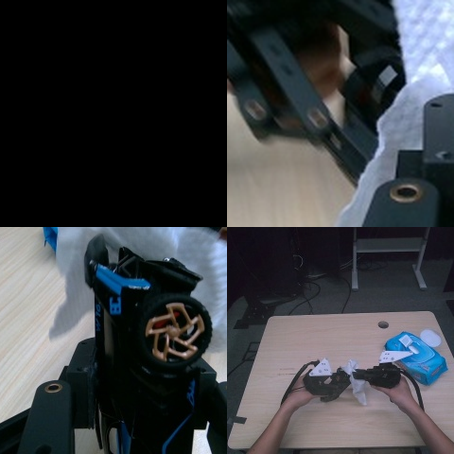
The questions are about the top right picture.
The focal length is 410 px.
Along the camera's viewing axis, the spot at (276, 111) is 16.6 cm out.
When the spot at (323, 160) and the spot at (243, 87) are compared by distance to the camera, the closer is the spot at (243, 87).
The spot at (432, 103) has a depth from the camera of 9.3 cm.
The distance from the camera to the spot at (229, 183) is 33.9 cm.
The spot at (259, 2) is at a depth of 17.5 cm.
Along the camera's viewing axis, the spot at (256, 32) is 17.3 cm out.
